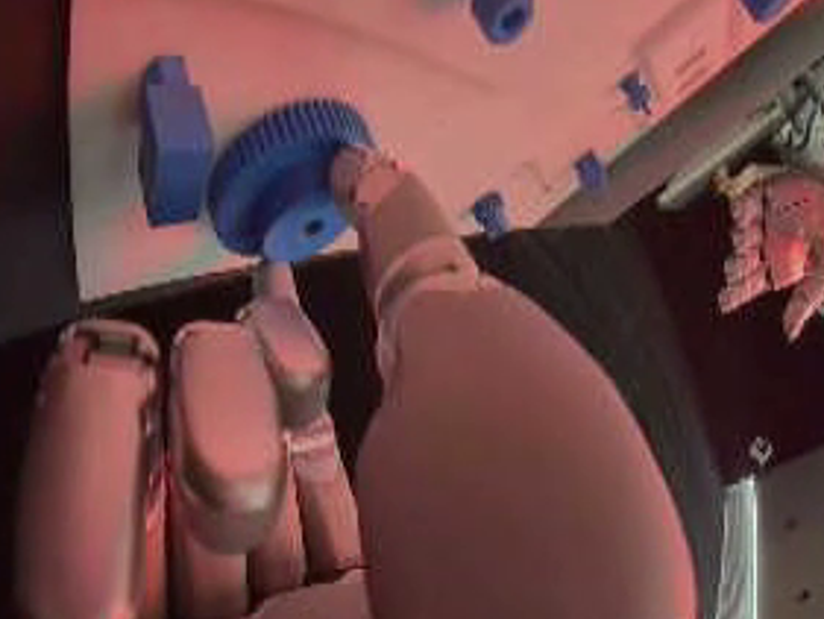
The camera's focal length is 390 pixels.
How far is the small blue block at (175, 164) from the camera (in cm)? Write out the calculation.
True size: about 3.2 cm
Endpoints: (175, 57), (175, 224)
Size in the image = 224 - 57 = 167 px
Depth = focal length * true size / size in the image = 390 * 3.2 / 167 = 7.5 cm
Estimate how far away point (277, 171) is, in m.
0.12
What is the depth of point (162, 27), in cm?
6.6
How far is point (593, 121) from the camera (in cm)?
21.6
